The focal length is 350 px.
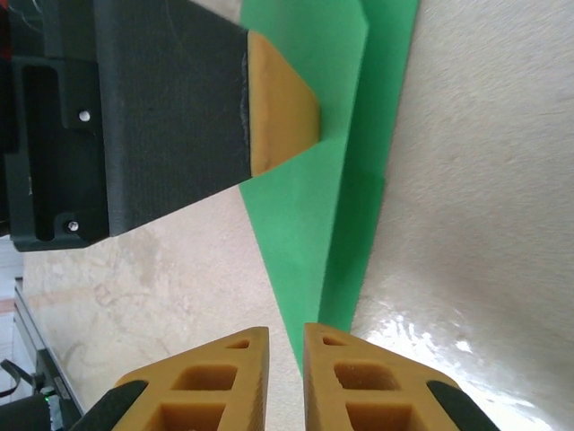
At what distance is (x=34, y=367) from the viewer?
19.51 inches

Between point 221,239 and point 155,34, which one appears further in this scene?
point 221,239

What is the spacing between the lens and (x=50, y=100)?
0.261ft

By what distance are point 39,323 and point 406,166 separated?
56.4 centimetres

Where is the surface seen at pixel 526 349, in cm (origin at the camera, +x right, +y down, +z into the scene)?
(6.5, 3.7, 9.5)

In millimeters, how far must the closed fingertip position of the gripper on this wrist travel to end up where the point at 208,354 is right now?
26

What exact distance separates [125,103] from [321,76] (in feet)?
0.275

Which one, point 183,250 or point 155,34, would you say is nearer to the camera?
point 155,34

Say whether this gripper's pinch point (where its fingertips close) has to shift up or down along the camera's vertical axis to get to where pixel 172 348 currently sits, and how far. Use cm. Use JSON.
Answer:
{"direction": "down", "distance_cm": 5.4}

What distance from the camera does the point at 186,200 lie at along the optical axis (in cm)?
8.9

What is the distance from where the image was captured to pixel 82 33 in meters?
0.079

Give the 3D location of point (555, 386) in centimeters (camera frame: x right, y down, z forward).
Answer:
(7.0, 4.5, 9.0)

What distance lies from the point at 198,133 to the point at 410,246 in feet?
0.250

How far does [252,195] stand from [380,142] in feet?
0.231

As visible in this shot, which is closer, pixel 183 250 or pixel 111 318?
pixel 183 250

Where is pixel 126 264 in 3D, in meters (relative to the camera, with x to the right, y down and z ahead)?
(-0.125, 0.040, 0.278)

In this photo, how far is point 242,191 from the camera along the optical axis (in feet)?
0.578

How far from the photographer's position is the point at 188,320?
0.703 ft

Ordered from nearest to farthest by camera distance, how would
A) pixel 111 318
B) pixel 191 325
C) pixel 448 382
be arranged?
pixel 448 382
pixel 191 325
pixel 111 318

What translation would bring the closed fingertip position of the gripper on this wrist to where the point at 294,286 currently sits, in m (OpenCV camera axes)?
(0.003, -0.002, 0.058)

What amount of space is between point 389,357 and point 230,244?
12.4cm

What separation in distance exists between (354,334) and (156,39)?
0.376ft

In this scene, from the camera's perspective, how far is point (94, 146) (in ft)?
0.277

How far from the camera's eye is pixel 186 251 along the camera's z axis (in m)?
0.216

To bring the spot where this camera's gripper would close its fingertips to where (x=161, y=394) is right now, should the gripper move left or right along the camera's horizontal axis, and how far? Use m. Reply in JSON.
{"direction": "left", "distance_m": 0.022}

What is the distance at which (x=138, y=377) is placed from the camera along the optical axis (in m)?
0.065

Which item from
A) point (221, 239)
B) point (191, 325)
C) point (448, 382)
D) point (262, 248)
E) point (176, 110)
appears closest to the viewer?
point (448, 382)
